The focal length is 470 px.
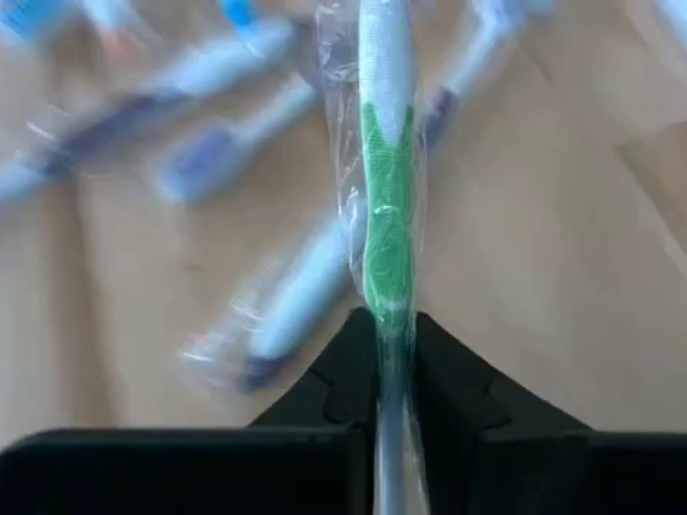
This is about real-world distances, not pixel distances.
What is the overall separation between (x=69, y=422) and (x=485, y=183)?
14.8 cm

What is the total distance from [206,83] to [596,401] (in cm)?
16.6

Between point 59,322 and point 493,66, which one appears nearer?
point 59,322

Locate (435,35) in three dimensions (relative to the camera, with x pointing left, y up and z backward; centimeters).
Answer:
(-3.6, 8.6, -17.9)

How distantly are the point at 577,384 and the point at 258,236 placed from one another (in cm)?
10.6

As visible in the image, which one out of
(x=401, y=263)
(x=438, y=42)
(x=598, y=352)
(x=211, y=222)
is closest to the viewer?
(x=401, y=263)

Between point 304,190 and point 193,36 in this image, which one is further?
point 193,36

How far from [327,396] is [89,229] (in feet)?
0.42

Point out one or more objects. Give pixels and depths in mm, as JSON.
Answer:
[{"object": "handle", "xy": [387, 336], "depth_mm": 95}, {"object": "green toothbrush", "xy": [385, 245], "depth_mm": 106}]

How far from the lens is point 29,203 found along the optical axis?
16.3cm

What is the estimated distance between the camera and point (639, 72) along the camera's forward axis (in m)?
0.17

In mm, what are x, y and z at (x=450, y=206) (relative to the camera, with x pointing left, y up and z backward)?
(-35, 17, -153)

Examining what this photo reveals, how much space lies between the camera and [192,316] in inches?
5.65

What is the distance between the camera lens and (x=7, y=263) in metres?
0.15

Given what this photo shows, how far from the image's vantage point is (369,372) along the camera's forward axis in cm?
7.4

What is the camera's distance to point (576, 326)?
135mm

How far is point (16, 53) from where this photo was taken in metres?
0.19

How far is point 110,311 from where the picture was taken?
0.479ft
